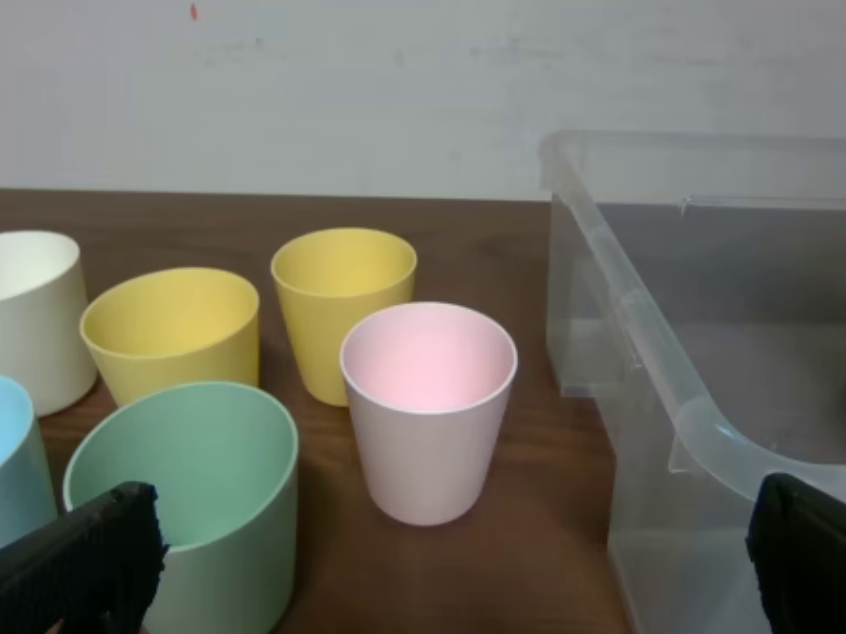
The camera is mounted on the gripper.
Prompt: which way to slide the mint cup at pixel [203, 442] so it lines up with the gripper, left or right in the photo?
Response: Right

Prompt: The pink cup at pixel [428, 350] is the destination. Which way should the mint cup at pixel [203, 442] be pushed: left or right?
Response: Right

